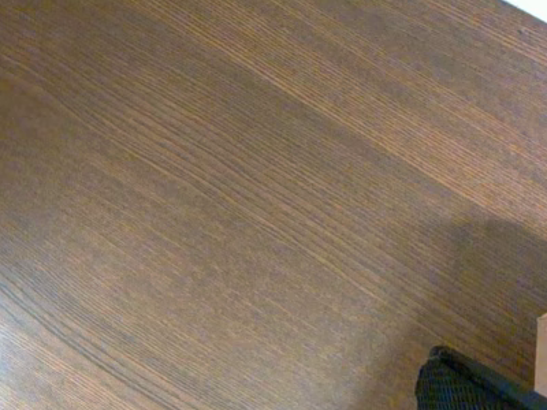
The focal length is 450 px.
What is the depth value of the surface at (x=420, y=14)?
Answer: About 375mm.
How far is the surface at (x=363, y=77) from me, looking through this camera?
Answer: About 370mm.
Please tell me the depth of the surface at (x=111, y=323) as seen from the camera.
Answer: About 345mm.
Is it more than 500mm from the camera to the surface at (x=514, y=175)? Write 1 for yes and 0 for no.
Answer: 0
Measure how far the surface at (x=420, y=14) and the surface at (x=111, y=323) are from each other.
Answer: About 352mm.
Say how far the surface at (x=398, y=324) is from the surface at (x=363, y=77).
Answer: About 198mm.
